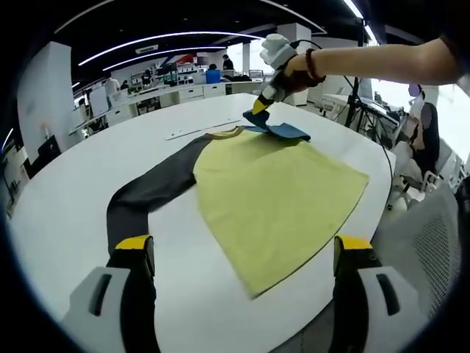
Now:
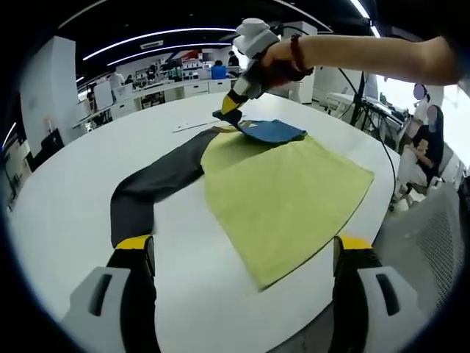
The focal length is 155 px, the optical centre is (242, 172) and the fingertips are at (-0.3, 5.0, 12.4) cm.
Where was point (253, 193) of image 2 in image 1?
[247, 200]
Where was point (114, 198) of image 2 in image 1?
[110, 208]
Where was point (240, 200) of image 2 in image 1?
[233, 208]
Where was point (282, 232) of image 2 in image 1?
[275, 239]
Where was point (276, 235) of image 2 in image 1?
[269, 242]
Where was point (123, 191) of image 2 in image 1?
[119, 201]
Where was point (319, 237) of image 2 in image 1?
[313, 242]
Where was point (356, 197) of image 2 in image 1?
[351, 201]
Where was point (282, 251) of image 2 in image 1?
[275, 258]
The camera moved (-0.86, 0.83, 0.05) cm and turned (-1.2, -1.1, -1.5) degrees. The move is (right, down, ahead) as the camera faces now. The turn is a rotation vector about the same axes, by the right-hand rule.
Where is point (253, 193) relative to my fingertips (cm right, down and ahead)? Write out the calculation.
In image 1: (247, 200)
Lens distortion: small
With the camera's turn undone = (247, 200) rotated by (1.2, 1.1, 1.5) degrees = (249, 197)
Parallax in x = 249 - 253 = -4 px, too small to triangulate
Estimated depth ≈ 25.6 cm
Right of the camera = (x - centre x) × depth / focal length = (253 - 242) × 25.6 / 155 = 1.8 cm
Down from the camera = (y - centre y) × depth / focal length = (193 - 172) × 25.6 / 155 = 3.5 cm
From the fingertips = (right, down, depth) - fingertips = (1.8, 3.5, 25.6) - (-0.3, 5.0, 12.4) = (2.1, -1.5, 13.2) cm
Between the fingers? no
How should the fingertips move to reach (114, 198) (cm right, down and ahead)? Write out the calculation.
In image 1: (110, 208)
Lens distortion: too large to triangulate
Estimated depth ≈ 22.4 cm
Right of the camera ≈ -24.8 cm
Down from the camera ≈ 4.9 cm
From the fingertips = (right, down, depth) - fingertips = (-24.8, 4.9, 22.4) - (-0.3, 5.0, 12.4) = (-24.5, -0.1, 10.0) cm
Between the fingers? no
